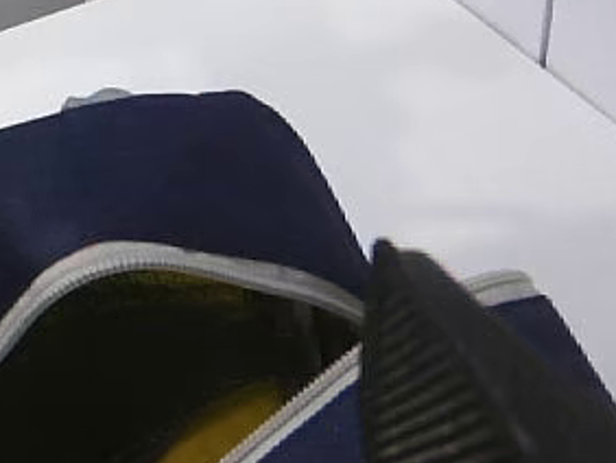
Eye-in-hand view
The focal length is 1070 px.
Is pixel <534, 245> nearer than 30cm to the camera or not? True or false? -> false
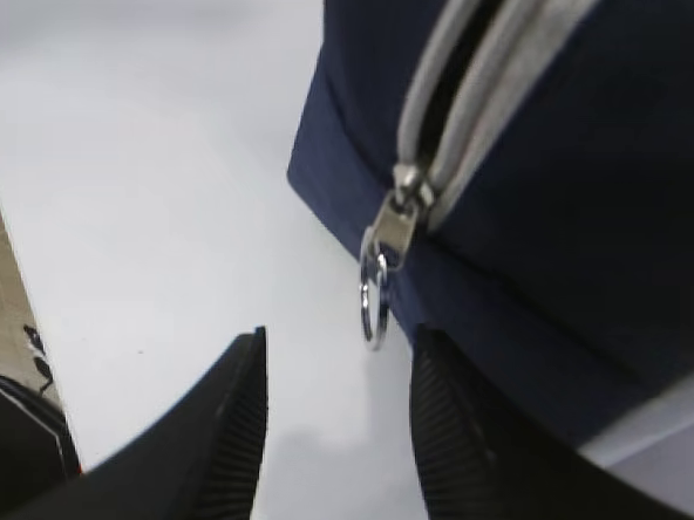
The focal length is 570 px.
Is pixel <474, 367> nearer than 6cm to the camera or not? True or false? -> false
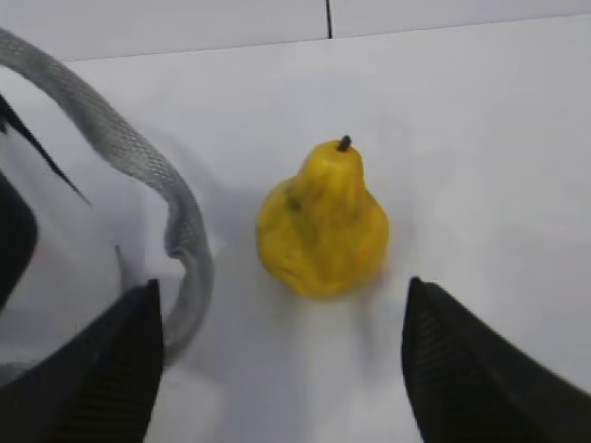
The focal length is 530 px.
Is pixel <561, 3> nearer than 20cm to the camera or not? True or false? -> false
